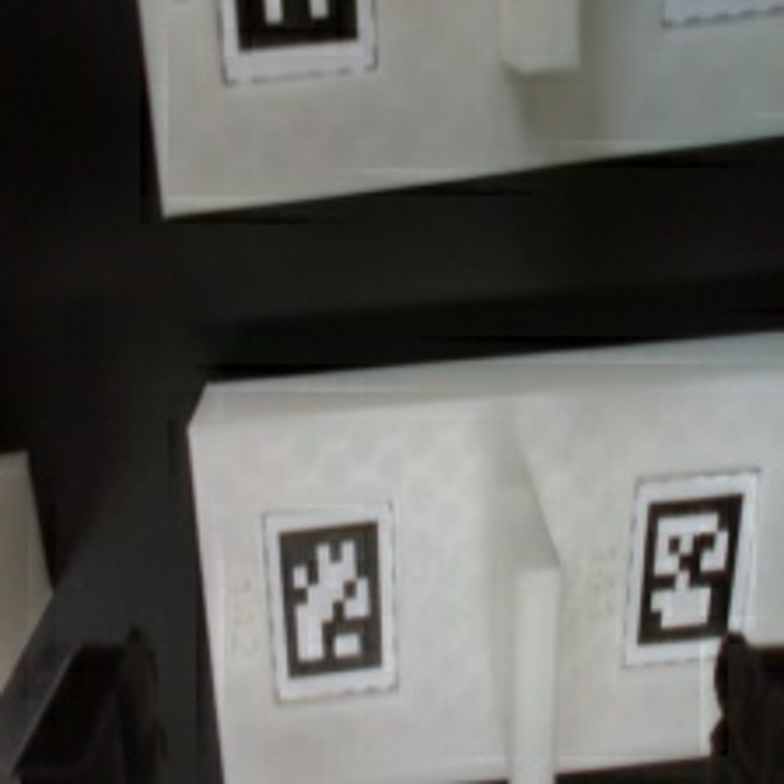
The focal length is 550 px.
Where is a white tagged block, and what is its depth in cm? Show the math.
Position in the image: (691, 540)
Edge pixels: (631, 564), (746, 572)
Apparent size = √((746 - 631)² + (572 - 564)²) = 115 px
Actual size ≈ 2.5 cm
Distance from the camera = focal length × actual size / apparent size = 550 × 2.5 / 115 = 12.0 cm
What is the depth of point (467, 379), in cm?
11.1
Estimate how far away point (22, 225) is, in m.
0.108
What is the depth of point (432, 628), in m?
0.116
